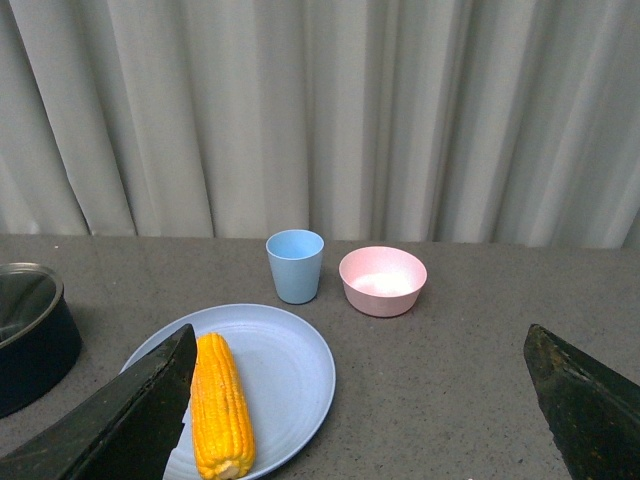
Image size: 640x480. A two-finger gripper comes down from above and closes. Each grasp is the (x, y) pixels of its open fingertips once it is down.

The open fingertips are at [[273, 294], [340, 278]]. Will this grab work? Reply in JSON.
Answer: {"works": false, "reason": "misses"}

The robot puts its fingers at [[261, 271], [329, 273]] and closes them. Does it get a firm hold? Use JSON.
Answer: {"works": true}

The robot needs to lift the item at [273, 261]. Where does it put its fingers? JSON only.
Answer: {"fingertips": [[263, 275], [329, 269]]}

